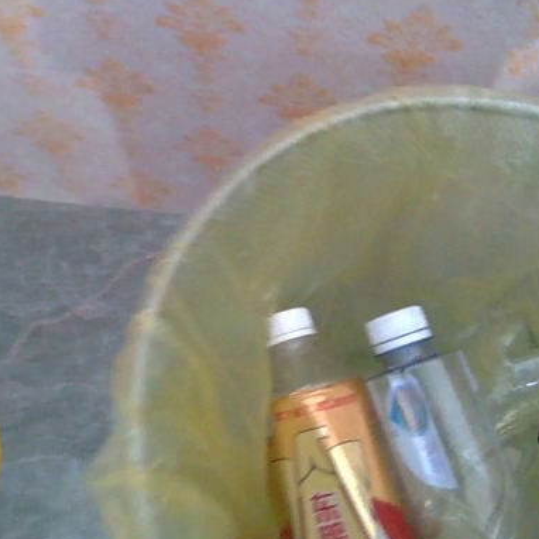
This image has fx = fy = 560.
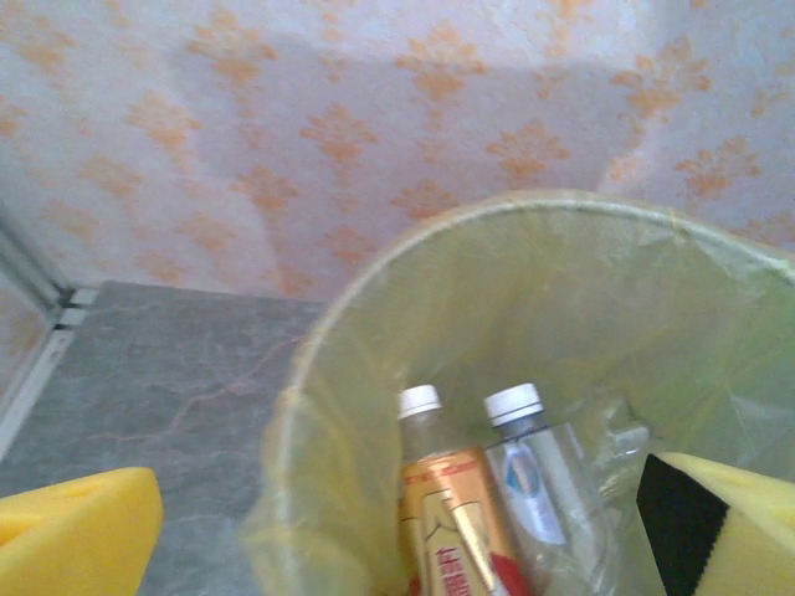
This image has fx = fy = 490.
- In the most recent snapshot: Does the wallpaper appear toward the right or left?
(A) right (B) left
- (B)
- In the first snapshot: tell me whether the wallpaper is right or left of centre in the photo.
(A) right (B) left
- (B)
